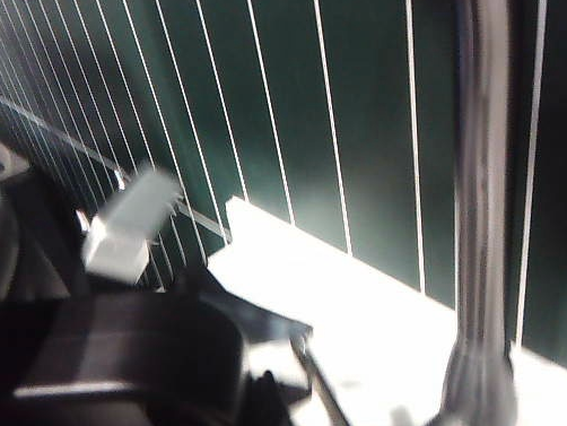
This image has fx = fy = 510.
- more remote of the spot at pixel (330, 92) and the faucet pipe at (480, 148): spot at pixel (330, 92)
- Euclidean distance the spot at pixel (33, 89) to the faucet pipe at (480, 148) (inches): 40.5
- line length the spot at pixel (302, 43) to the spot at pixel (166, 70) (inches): 9.4
